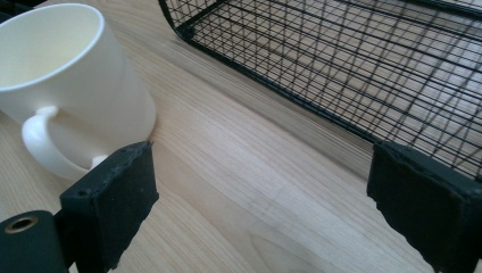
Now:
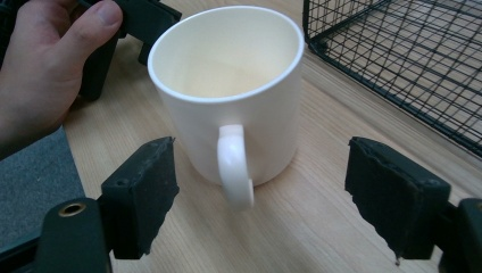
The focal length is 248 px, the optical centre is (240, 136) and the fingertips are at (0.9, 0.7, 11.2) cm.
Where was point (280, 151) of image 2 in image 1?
[125, 127]
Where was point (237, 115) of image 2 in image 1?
[48, 98]
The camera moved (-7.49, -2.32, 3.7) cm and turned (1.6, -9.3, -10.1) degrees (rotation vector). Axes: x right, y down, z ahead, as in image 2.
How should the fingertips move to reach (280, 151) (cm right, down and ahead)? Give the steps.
Match in image 1: (125, 127)
Lens distortion: small
With the camera's turn undone = (125, 127) rotated by (-1.6, 9.3, 10.1) degrees = (173, 119)
Disparity in x = 173 - 280 = -107 px
Pixels from centre = 173 - 240 = -67 px
Depth = (focal length × move right - pixels from centre × move ahead) / disparity = (248 × (-7.49) - (-67) × 3.7) / (-107) = (-1857.52 - (-247.9)) / (-107) = -1609.62 / (-107) = 15.0 cm
Right of the camera = (x - centre x) × depth / focal length = (280 - 240) × 15.0 / 248 = 2.4 cm
Down from the camera = (y - centre y) × depth / focal length = (151 - 136) × 15.0 / 248 = 0.9 cm
From the fingertips = (right, down, depth) - fingertips = (2.4, 0.9, 15.0) - (0.9, 0.7, 11.2) = (1.5, 0.2, 3.8) cm
Between the fingers? no
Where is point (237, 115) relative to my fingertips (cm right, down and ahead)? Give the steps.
Match in image 1: (48, 98)
Lens distortion: small
With the camera's turn undone = (48, 98) rotated by (-1.6, 9.3, 10.1) degrees = (114, 82)
Disparity in x = 114 - 237 = -123 px
Pixels from centre = 114 - 240 = -126 px
Depth = (focal length × move right - pixels from centre × move ahead) / disparity = (248 × (-7.49) - (-126) × 3.7) / (-123) = (-1857.52 - (-466.2)) / (-123) = -1391.32 / (-123) = 11.3 cm
Right of the camera = (x - centre x) × depth / focal length = (237 - 240) × 11.3 / 248 = -0.1 cm
Down from the camera = (y - centre y) × depth / focal length = (115 - 136) × 11.3 / 248 = -1.0 cm
From the fingertips = (right, down, depth) - fingertips = (-0.1, -1.0, 11.3) - (0.9, 0.7, 11.2) = (-1.0, -1.7, 0.1) cm
Between the fingers? maybe
